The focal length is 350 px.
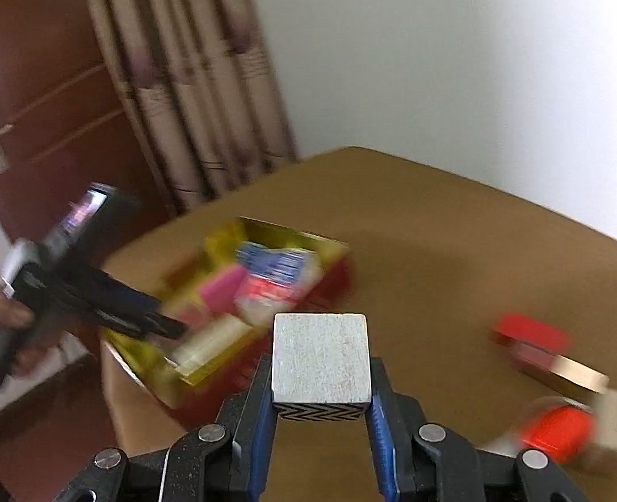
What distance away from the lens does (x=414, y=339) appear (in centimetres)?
28.9

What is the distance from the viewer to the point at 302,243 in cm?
37.8

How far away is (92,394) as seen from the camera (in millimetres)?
1090

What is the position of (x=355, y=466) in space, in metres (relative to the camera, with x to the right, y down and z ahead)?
(0.032, 0.149, 0.206)

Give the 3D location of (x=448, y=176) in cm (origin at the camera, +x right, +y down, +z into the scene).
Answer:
(23.0, -12.5, 53.6)

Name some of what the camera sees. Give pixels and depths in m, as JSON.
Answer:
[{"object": "grey wooden cube", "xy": [320, 358], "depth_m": 0.110}, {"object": "table", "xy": [520, 255], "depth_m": 0.342}]

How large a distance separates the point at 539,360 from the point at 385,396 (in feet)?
0.63

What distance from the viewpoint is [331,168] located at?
0.66m

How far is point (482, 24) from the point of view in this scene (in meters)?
0.37

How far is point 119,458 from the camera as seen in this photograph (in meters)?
0.07

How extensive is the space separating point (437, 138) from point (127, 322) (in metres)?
0.55

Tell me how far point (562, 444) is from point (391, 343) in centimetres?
17.2

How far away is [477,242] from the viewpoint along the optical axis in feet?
1.24

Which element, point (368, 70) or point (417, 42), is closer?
point (417, 42)

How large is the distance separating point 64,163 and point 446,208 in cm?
104.8

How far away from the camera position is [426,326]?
0.30m

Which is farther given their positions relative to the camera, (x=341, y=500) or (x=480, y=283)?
(x=480, y=283)

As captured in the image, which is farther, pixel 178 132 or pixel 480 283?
pixel 178 132
